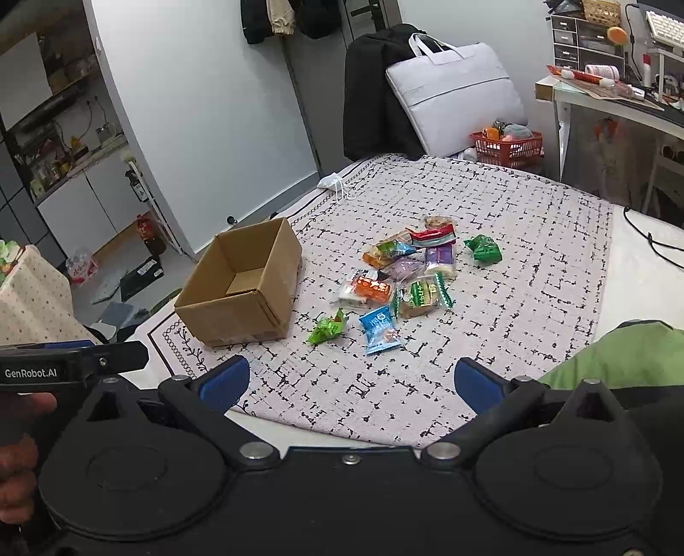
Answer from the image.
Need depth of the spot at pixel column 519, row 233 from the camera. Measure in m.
The depth is 0.505 metres.
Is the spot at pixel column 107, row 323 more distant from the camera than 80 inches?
No
